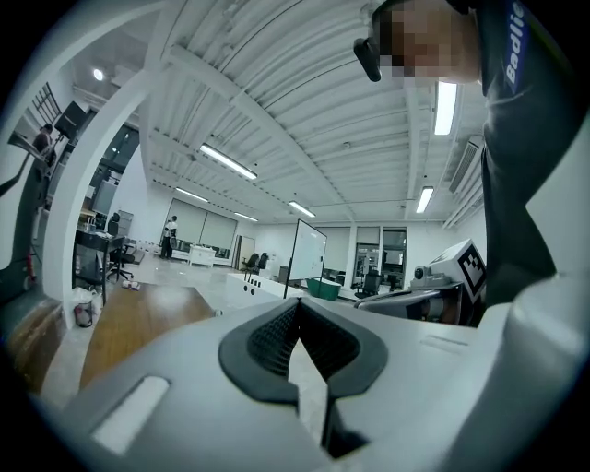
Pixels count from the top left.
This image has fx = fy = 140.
(1) What's the distance to the point at column 316, row 105 from the camera position? No need to be exact.
Solution: 1.3 meters
(2) When you look at this photo, can you tell me which of the two, the point at column 408, row 193 or the point at column 215, row 294, is positioned farther away from the camera that took it?
Solution: The point at column 215, row 294
(3) Estimate depth: the point at column 358, row 147. No need to be exact.
Solution: 1.8 meters
(4) I'm trying to figure out how much farther back the point at column 283, row 197 is than the point at column 247, row 292. Any idea? No need to be exact.
Solution: 2.0 meters
(5) I'm wondering how far the point at column 371, row 305 is from the point at column 316, row 105. No need to be exact.
Solution: 2.0 meters
(6) Would you say the point at column 371, row 305 sits under 0.31 meters away from the camera? Return a boolean.
Solution: True
(7) Say how far the point at column 358, row 147 is from the point at column 247, row 292. No need to be exact.
Solution: 3.0 meters
